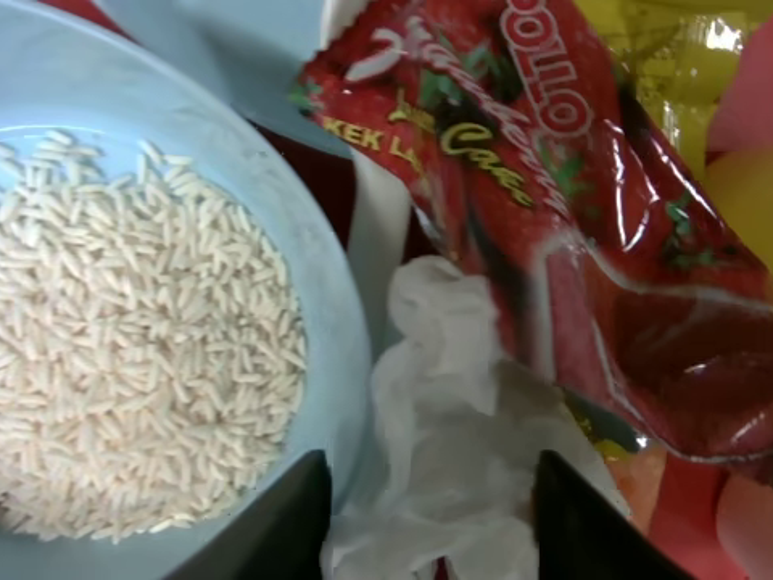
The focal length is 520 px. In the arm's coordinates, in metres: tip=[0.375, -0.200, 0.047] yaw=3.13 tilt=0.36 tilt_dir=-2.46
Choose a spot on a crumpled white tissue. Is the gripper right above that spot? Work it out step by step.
Crumpled white tissue: at (453, 387)
Going straight down, the gripper lands at: (432, 476)
Gap right in the image ≈ 0.002 m
Gap up in the image ≈ 0.020 m
Image right, in the arm's axes = (cos(yaw), sin(yaw)) = (cos(3.13), sin(3.13)) = (-1.000, 0.012)
Image up, in the arm's axes = (-sin(yaw), cos(yaw)) = (-0.012, -1.000)
Move = gap right × image right + gap up × image up = 0.002 × (-1.000, 0.012) + 0.020 × (-0.012, -1.000) = (-0.002, -0.020) m
New position = tip + move = (0.375, -0.200) + (-0.002, -0.020) = (0.373, -0.220) m
Length of the move = √((-0.002)² + (-0.020)²) = 0.02010 m
Lined up (within 0.02 m)? 0.02010 ≥ 0.02, so no
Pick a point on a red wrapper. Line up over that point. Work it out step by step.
Red wrapper: at (598, 227)
Going straight down, the gripper lands at: (432, 476)
Gap right in the image ≈ 0.019 m
Gap up in the image ≈ 0.046 m
Image right, in the arm's axes = (cos(yaw), sin(yaw)) = (cos(3.13), sin(3.13)) = (-1.000, 0.012)
Image up, in the arm's axes = (-sin(yaw), cos(yaw)) = (-0.012, -1.000)
Move = gap right × image right + gap up × image up = 0.019 × (-1.000, 0.012) + 0.046 × (-0.012, -1.000) = (-0.020, -0.046) m
New position = tip + move = (0.375, -0.200) + (-0.020, -0.046) = (0.355, -0.246) m
Length of the move = √((-0.020)² + (-0.046)²) = 0.050 m
Already lined up (within 0.02 m)? 0.050 ≥ 0.02, so no
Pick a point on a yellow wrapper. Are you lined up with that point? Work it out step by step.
Yellow wrapper: at (694, 50)
Going straight down, the gripper lands at: (432, 476)
Gap right in the image ≈ 0.055 m
Gap up in the image ≈ 0.078 m
Image right, in the arm's axes = (cos(yaw), sin(yaw)) = (cos(3.13), sin(3.13)) = (-1.000, 0.012)
Image up, in the arm's axes = (-sin(yaw), cos(yaw)) = (-0.012, -1.000)
Move = gap right × image right + gap up × image up = 0.055 × (-1.000, 0.012) + 0.078 × (-0.012, -1.000) = (-0.056, -0.077) m
New position = tip + move = (0.375, -0.200) + (-0.056, -0.077) = (0.319, -0.277) m
Length of the move = √((-0.056)² + (-0.077)²) = 0.095 m
Lined up (within 0.02 m)? 0.095 ≥ 0.02, so no
